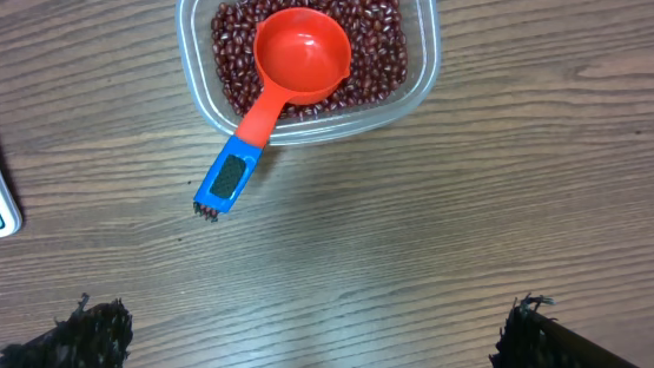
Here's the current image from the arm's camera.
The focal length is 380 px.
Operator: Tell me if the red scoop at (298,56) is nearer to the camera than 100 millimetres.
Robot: No
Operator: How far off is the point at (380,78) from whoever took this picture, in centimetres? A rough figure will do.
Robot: 28 centimetres
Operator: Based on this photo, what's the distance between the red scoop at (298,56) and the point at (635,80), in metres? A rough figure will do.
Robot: 0.28 metres
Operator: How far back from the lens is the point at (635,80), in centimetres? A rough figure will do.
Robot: 32 centimetres
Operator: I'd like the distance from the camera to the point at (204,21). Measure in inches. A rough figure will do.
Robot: 10 inches
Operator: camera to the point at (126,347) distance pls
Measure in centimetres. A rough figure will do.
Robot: 9 centimetres
